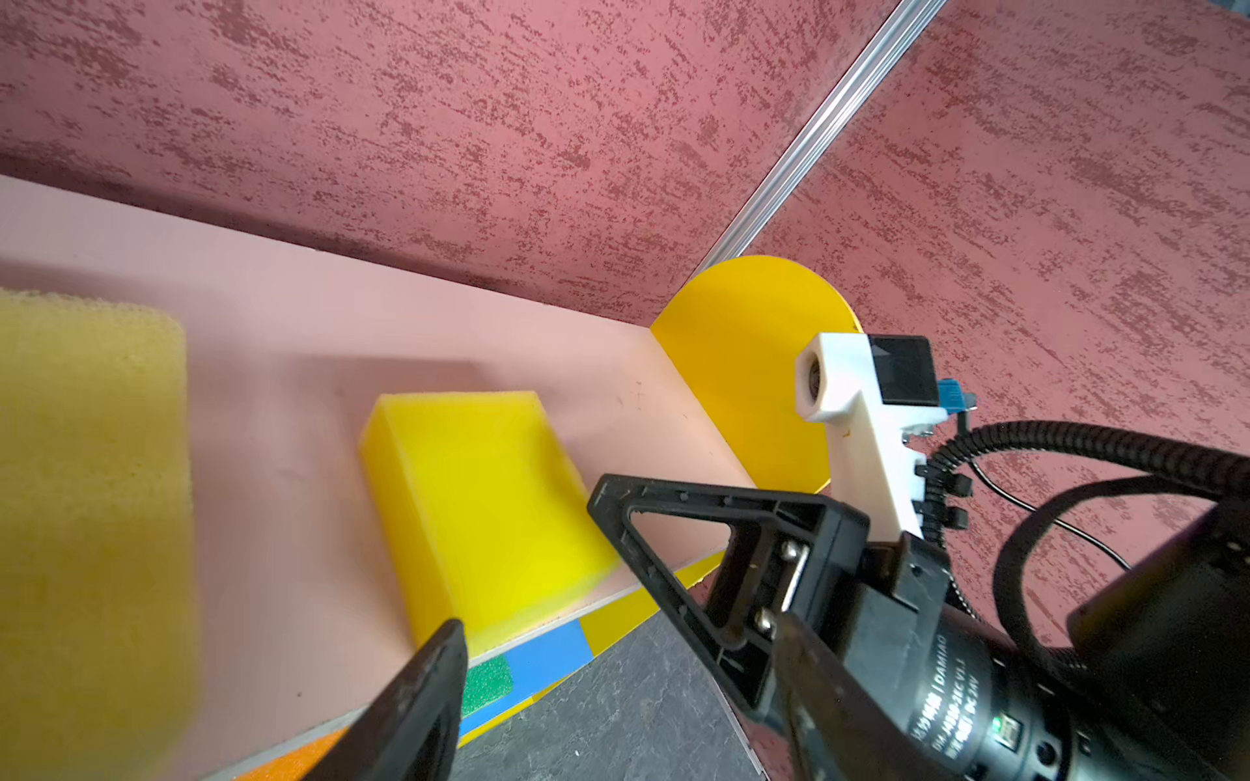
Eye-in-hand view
Before the grasp: does the yellow sponge near <501, 551> fit within a 4 centimetres grip aperture? Write 1 for yes and 0 for no.
=> 0
Report the depth value at the yellow sponge near <501, 551>. Round it. Spell it out.
=> fifteen centimetres
